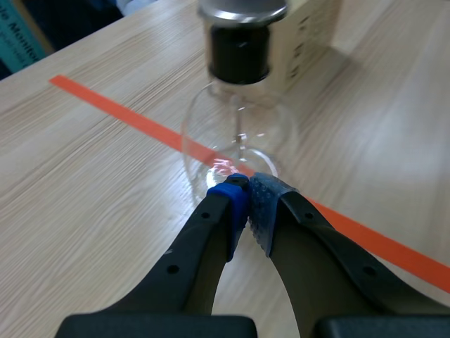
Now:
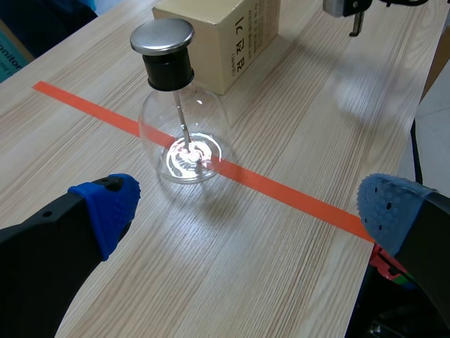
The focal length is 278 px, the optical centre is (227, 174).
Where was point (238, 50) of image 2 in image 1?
[295, 55]
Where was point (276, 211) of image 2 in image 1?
hidden
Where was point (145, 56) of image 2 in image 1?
[215, 30]
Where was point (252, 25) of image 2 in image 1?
[313, 29]
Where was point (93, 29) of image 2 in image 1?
[122, 26]
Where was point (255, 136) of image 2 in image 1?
[315, 157]
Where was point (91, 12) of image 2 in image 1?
[118, 12]
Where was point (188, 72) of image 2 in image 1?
[266, 62]
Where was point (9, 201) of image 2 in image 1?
[1, 213]
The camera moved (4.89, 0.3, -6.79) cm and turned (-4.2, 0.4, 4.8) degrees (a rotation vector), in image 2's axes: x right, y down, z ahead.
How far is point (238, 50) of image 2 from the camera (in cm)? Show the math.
Same point in image 1: (295, 55)
Lens distortion: small
Corrected for the turn = (295, 55) rotated by (4.2, -0.4, -4.8) degrees = (284, 25)
Disparity in x = 284 - 238 = 46 px
Pixels from centre = 284 - 227 = 57 px
Depth = (focal length * move right - pixels from centre * move ahead) / disparity = (278 * 4.89 - 57 * (-6.79)) / 46 = (1359.42 - (-387.03)) / 46 = 1746.45 / 46 = 38.0 cm
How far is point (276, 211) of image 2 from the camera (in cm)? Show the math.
Same point in image 1: hidden, so can't triangulate
Depth ~ 28.6 cm
